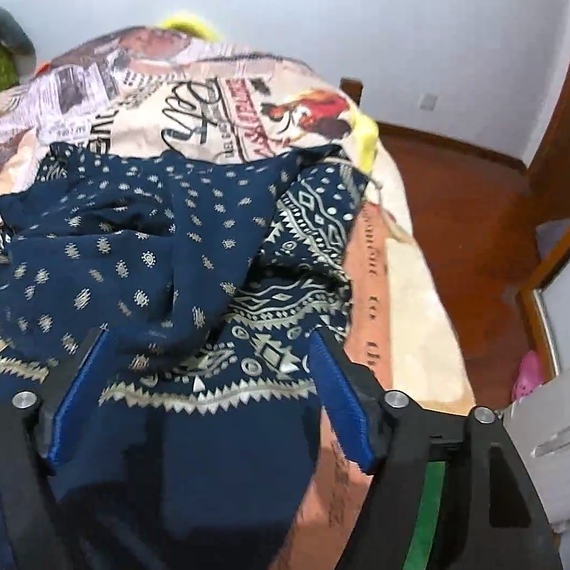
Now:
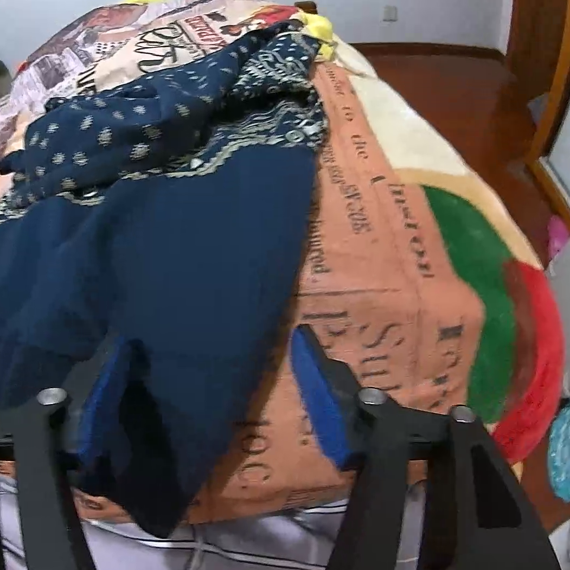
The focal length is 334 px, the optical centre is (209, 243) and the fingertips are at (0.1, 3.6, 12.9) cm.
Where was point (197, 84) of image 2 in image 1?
[222, 235]
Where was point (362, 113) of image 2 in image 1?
[387, 307]
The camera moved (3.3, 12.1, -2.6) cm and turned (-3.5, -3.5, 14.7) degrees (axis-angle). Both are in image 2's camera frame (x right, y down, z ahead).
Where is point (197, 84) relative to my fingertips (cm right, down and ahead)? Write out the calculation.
Same point in image 1: (222, 235)
Lens distortion: too large to triangulate
Depth by eye ~ 29.1 cm
Right of the camera ~ -1.1 cm
Down from the camera ~ -15.0 cm
Offset = (right, down, depth) - fingertips = (-1.1, -15.0, 29.1) - (0.1, 3.6, 12.9) = (-1.2, -18.6, 16.2) cm
Between the fingers? no
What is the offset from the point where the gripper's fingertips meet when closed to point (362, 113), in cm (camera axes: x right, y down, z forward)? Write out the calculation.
Same point in image 1: (387, 307)
Lens distortion: too large to triangulate
Depth by eye ~ 27.5 cm
Right of the camera ~ 14.5 cm
Down from the camera ~ -12.3 cm
Offset = (right, down, depth) - fingertips = (14.5, -12.3, 27.5) - (0.1, 3.6, 12.9) = (14.4, -15.9, 14.6) cm
Between the fingers? no
